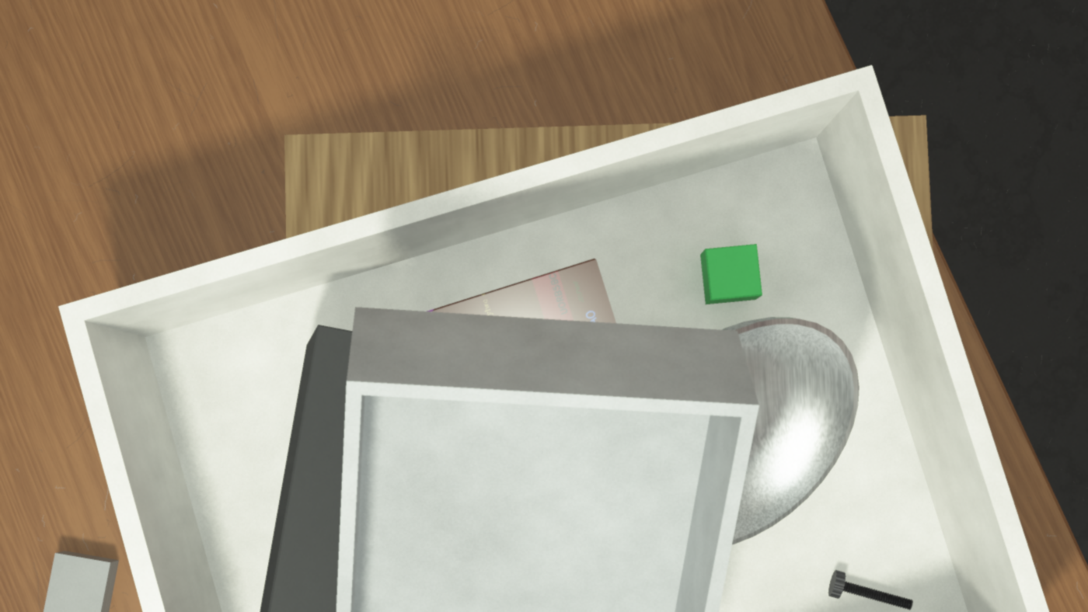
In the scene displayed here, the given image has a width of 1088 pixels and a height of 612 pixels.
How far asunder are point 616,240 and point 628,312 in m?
0.040

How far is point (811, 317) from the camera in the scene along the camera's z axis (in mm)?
870

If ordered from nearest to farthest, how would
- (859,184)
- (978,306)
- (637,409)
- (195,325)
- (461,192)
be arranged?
(637,409)
(461,192)
(859,184)
(195,325)
(978,306)

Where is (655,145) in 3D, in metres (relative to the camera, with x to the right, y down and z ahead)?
(0.053, -0.076, 0.760)

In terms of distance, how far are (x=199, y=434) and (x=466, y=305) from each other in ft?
0.626

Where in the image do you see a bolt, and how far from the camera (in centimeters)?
[865, 592], 84.8 centimeters

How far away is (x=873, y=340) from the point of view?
86.9 cm

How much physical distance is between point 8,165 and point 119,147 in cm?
6.1

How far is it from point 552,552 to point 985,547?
8.56 inches

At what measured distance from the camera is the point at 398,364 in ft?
2.065

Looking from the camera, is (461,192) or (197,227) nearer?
(461,192)

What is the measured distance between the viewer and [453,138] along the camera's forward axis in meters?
0.880

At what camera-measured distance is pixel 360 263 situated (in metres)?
0.836

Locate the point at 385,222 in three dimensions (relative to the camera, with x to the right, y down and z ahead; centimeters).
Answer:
(-7.5, -3.9, 75.6)

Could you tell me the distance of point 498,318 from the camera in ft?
2.192

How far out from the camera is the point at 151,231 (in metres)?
0.876

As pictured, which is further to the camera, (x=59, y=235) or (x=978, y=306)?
(x=978, y=306)

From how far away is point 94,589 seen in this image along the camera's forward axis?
2.761 feet
